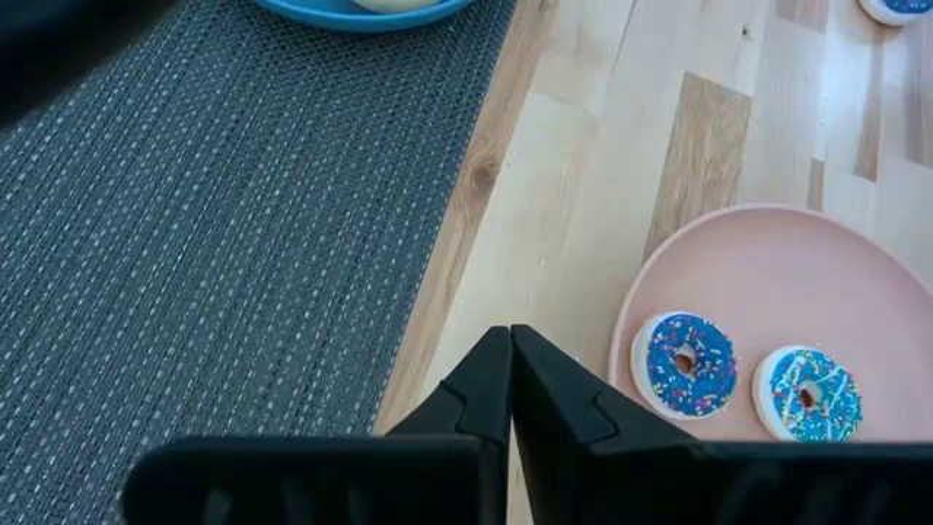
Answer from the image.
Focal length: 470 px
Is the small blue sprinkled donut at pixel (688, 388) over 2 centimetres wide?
yes
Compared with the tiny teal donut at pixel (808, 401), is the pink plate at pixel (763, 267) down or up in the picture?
up
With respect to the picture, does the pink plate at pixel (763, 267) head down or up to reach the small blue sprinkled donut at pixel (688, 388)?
down
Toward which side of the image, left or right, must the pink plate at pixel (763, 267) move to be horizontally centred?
left
